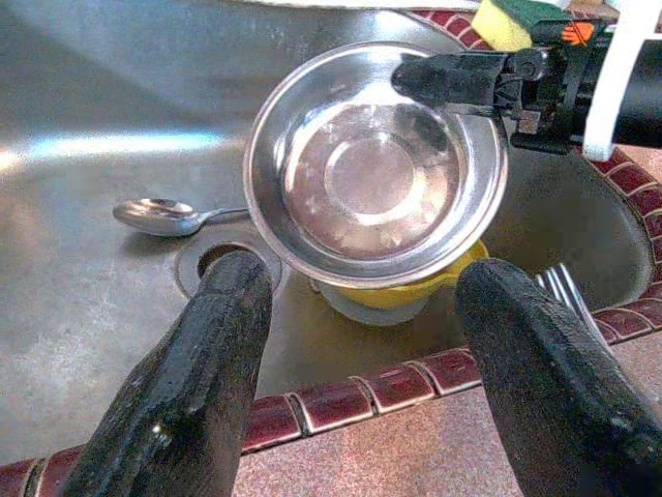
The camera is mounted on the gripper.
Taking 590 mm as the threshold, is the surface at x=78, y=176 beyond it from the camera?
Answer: No
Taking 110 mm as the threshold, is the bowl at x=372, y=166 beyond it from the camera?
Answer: Yes
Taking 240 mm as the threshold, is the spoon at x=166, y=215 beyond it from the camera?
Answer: Yes
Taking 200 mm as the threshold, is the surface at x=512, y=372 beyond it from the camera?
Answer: No
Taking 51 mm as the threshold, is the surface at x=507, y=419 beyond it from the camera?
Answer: Yes
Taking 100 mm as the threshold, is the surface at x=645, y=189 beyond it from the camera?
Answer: Yes
